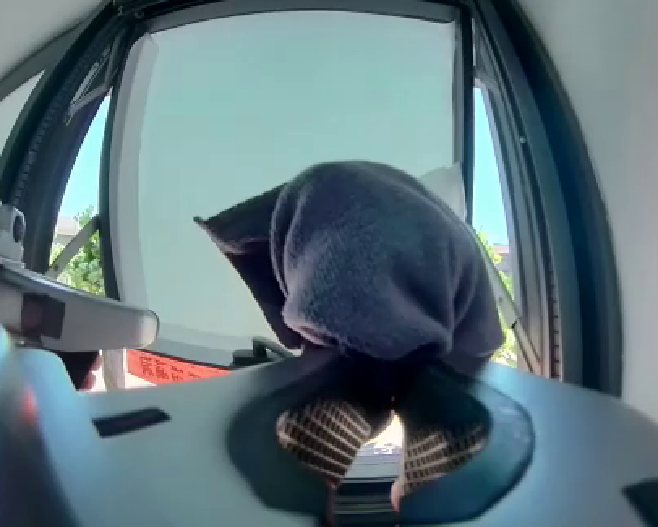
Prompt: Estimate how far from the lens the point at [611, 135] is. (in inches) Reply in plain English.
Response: From the viewpoint of this photo, the point at [611, 135] is 4.1 in away.

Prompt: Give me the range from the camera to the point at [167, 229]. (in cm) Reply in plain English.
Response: Measured from the camera, the point at [167, 229] is 50.4 cm away.

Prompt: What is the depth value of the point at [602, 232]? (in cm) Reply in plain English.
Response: The camera sees the point at [602, 232] at a depth of 13.5 cm.

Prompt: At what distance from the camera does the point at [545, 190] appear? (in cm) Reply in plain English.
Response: Measured from the camera, the point at [545, 190] is 17.0 cm away.

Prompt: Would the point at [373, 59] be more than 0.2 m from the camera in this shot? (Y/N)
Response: Y

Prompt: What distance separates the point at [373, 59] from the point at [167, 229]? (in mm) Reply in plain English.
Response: Taking depth into account, the point at [373, 59] and the point at [167, 229] are 553 mm apart.

